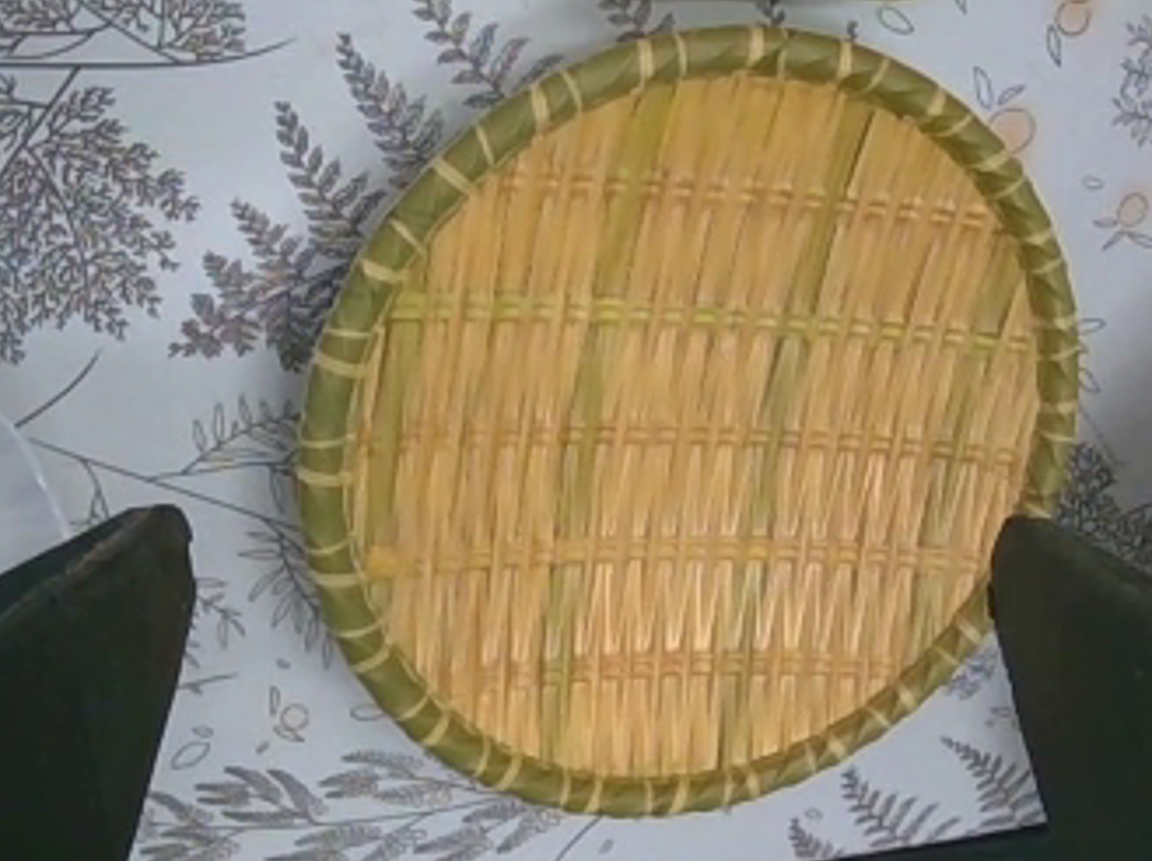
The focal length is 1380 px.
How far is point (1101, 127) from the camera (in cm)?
32.7
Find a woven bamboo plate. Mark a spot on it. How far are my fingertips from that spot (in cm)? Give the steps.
Where the fingertips would meet: pixel (590, 543), depth ≈ 14.9 cm
Woven bamboo plate: pixel (695, 365), depth ≈ 30.2 cm
Ahead = object depth - fingertip depth = 30.2 - 14.9 = 15.3 cm
Right of the fingertips ≈ 2.2 cm
Down from the fingertips ≈ -2.0 cm
Straight-line distance = √(ahead² + right² + down²) = √(15.3² + 2.2² + (-2.0)²) = 15.6 cm
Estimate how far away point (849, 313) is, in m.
0.307
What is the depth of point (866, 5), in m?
0.298
